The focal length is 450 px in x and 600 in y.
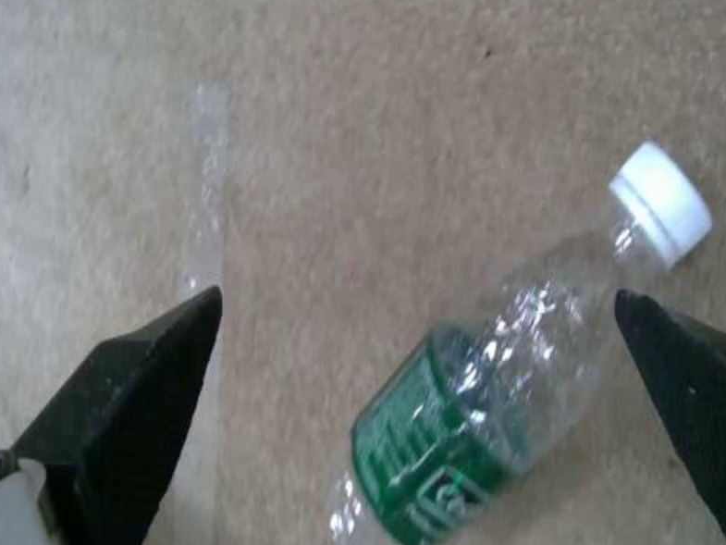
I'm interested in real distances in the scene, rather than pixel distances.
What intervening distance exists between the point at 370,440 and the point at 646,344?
0.392 feet

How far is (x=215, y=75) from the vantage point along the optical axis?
308 mm

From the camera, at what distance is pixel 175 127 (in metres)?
0.33

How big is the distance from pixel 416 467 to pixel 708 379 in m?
0.11

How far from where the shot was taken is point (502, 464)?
0.565 ft

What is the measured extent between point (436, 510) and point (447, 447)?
0.02 meters

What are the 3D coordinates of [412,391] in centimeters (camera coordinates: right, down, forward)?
(2.1, 3.7, 18.5)

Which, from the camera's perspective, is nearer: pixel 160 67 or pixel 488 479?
pixel 488 479

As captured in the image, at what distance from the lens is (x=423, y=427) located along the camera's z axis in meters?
0.18

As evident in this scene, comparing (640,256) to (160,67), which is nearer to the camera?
(640,256)

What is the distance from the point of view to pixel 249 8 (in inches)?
11.42

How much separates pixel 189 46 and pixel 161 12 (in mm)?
35

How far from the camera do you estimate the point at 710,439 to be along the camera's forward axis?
0.275 ft

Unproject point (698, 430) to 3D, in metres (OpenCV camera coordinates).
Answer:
(0.069, 0.024, 0.087)

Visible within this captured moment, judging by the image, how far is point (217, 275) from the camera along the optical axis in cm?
31.7

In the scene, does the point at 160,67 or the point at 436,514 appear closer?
the point at 436,514

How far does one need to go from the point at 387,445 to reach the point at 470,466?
3.6cm

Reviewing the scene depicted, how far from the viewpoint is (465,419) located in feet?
0.56

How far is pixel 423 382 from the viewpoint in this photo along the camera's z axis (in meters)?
0.18

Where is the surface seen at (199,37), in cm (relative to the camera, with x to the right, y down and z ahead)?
(-11.1, -12.0, 31.5)

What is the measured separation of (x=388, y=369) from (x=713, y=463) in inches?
6.85
